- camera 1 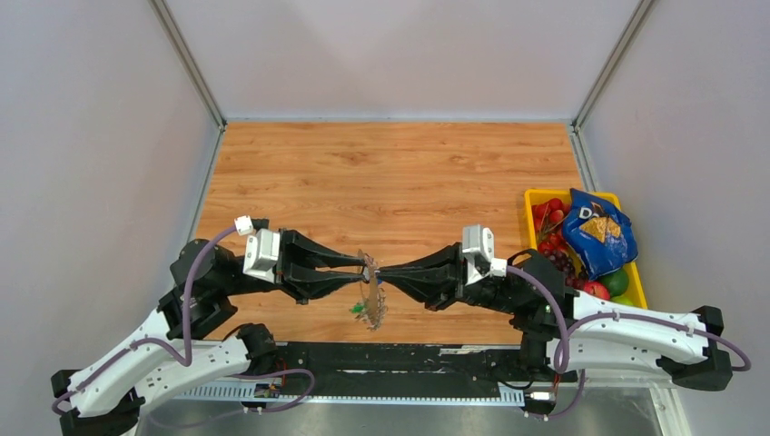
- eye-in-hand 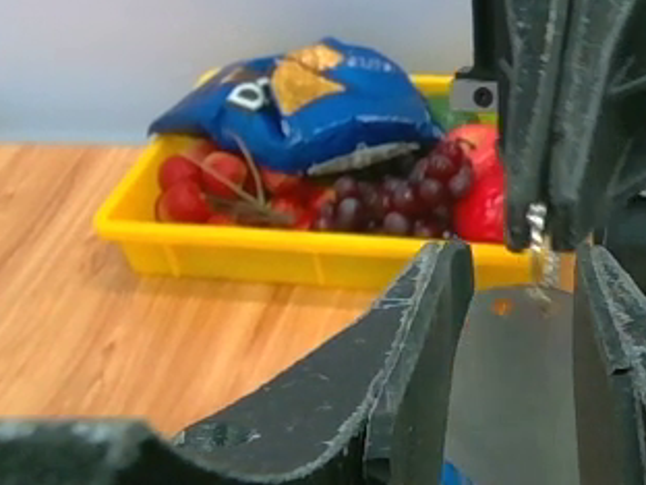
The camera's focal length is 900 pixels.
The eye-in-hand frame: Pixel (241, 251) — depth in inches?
About 29.0 inches.

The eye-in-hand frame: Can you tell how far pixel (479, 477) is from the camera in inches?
Its depth is about 23.3 inches.

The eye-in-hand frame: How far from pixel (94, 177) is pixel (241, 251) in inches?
I get 9.9 inches.

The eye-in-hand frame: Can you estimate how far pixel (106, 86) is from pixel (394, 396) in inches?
Around 38.1 inches, point to point.

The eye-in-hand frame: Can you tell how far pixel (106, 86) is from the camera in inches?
Looks like 39.7 inches.

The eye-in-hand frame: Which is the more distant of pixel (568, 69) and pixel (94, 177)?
Pixel (94, 177).

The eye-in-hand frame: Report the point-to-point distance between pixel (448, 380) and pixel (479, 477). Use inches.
That's roughly 19.2 inches.

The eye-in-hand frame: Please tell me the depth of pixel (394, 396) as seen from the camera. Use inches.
The camera is 3.4 inches from pixel (394, 396).

